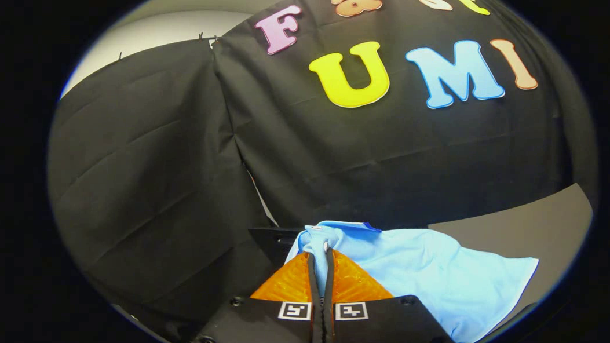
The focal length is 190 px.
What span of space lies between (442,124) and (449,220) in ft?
1.77

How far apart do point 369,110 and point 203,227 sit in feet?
3.07

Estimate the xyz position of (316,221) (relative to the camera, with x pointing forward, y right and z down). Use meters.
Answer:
(0.983, 0.058, 0.303)

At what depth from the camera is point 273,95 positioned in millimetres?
832

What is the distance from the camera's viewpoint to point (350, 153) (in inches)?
32.19

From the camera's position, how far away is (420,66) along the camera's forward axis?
535mm

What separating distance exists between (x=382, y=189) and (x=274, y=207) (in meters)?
0.55

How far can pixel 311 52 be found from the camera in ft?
2.33

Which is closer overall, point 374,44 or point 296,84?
point 374,44

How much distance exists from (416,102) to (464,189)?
489mm

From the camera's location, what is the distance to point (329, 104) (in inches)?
30.70

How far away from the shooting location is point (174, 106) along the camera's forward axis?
0.71 metres

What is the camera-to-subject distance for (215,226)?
0.78 meters

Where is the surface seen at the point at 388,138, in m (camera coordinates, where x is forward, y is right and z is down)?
(0.729, 0.345, -0.163)

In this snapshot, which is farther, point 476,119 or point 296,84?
point 296,84

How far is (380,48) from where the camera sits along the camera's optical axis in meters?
0.58

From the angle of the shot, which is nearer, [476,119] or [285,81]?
[476,119]

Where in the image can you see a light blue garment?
[436,276]
